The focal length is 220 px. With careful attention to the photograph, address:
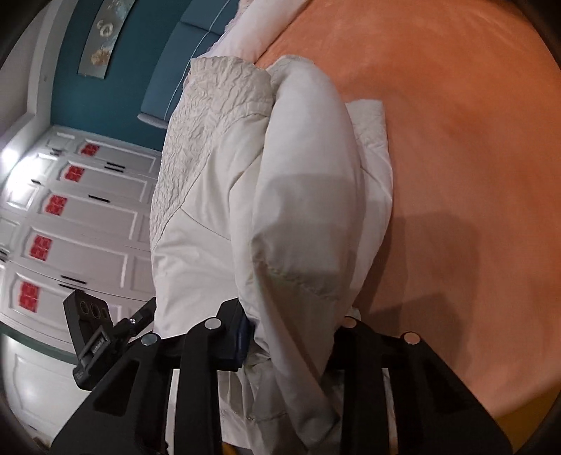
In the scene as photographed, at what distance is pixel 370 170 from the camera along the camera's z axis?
13.3 cm

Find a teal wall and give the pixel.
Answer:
(119, 70)

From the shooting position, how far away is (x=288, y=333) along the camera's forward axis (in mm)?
71

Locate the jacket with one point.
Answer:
(217,209)

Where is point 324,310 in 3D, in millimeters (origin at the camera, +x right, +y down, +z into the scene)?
(17, 33, 79)

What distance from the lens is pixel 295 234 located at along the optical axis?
8.4 centimetres

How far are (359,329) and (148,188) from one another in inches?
83.11

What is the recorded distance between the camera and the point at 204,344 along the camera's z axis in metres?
0.063

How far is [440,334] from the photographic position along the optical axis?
8.5cm

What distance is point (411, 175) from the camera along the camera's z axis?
0.407ft

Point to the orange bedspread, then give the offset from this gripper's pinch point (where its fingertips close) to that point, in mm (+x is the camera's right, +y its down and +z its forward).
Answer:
(455, 175), offset (105, -68, -33)

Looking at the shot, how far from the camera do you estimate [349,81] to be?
0.645 feet

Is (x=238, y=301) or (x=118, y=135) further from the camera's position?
(x=118, y=135)

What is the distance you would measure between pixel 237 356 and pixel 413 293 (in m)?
0.103

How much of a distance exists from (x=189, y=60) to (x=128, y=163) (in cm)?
117.1

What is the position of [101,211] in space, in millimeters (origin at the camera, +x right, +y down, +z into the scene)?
(-1449, -126, 1294)

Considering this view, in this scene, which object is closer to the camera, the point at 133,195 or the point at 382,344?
the point at 382,344

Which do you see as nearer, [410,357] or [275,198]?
[410,357]

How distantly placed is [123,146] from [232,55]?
75.35 inches

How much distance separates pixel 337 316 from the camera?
0.080m
